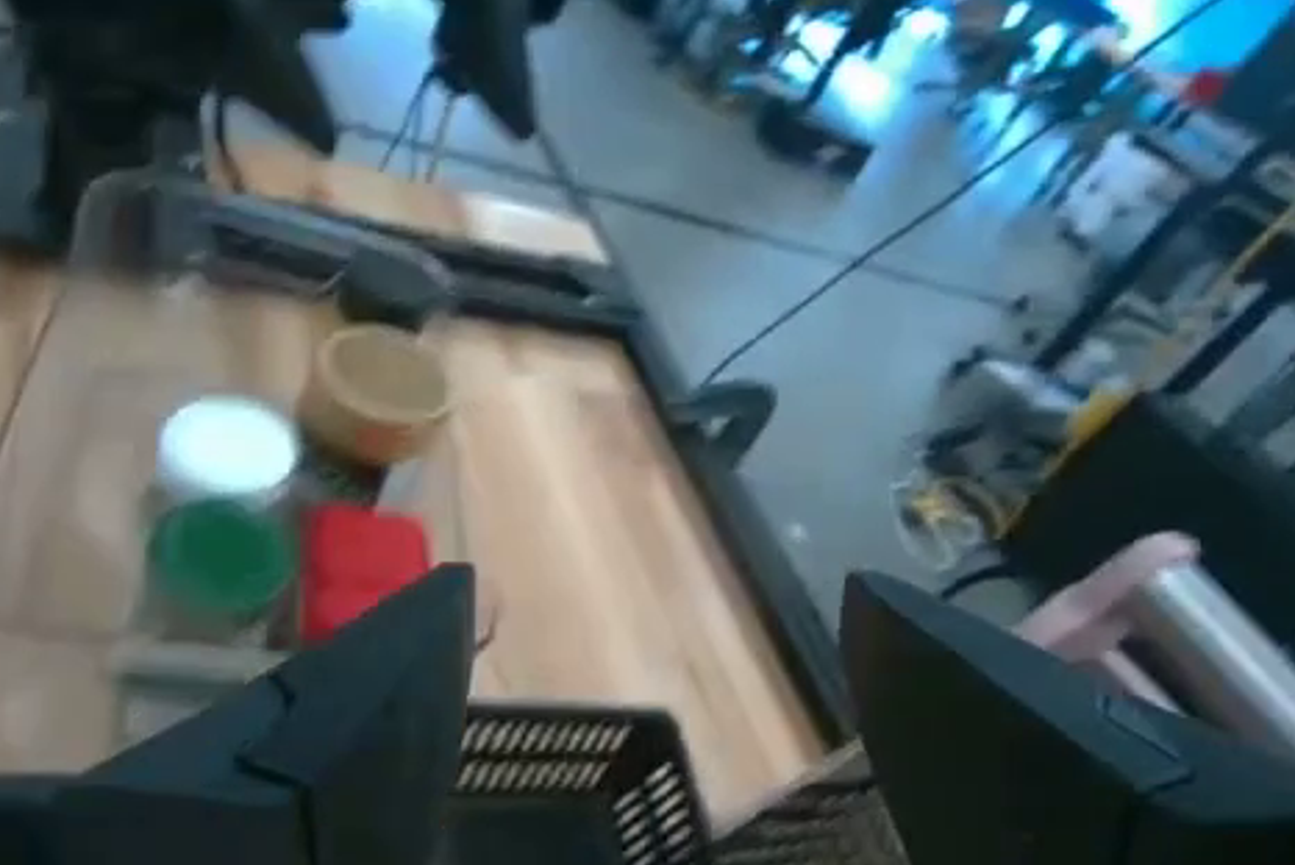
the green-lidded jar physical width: 4.4 centimetres.
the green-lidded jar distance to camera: 28.2 centimetres.
